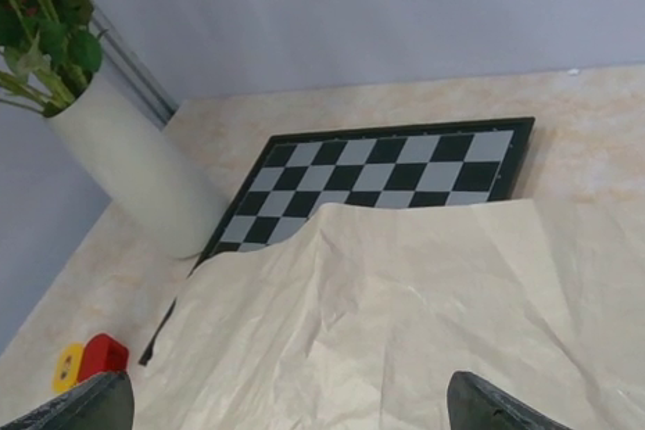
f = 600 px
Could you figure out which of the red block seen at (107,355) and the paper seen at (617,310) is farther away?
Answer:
The red block lies farther out.
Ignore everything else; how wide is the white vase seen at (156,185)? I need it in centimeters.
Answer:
I'd estimate 8.5 cm.
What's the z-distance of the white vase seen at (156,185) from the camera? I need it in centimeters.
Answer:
Somewhere near 62.8 cm.
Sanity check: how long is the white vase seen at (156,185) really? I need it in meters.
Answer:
Best guess, 0.200 m.
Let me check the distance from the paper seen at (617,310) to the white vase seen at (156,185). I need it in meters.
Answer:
roughly 0.448 m
